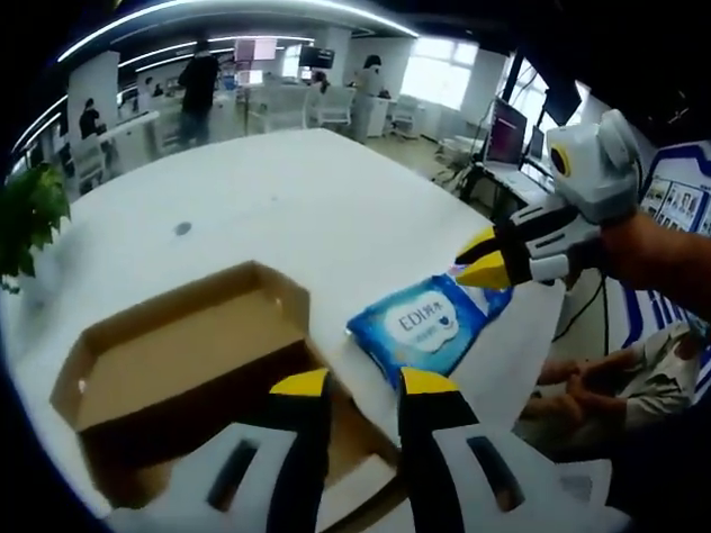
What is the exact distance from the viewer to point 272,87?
181.7 cm

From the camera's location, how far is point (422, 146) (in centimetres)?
381.6

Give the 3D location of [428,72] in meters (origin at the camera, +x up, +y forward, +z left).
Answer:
(3.909, 3.416, -1.409)

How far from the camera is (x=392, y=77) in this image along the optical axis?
3.531 m

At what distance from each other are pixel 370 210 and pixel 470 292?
0.920ft

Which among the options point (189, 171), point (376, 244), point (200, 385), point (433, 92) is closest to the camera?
point (200, 385)

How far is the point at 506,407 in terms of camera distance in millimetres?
231

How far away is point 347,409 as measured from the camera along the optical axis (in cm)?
16.8

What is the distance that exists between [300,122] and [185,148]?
1381 millimetres

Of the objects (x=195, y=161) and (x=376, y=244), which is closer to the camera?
(x=376, y=244)

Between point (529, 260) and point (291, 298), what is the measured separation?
202 mm

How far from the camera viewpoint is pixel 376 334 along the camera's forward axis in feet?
0.836

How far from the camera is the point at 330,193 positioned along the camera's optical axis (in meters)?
0.534

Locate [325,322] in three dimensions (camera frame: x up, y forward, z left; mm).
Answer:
(-72, 298, 39)

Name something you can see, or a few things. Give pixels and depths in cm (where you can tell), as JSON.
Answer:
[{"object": "shoe box", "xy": [188, 375]}, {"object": "blue wipes pack", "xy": [429, 323], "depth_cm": 27.7}, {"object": "white table", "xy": [278, 199], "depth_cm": 48.7}]

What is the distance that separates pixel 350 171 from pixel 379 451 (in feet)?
2.162

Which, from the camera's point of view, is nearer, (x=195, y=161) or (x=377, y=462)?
(x=377, y=462)

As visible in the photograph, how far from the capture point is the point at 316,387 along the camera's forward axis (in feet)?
0.289
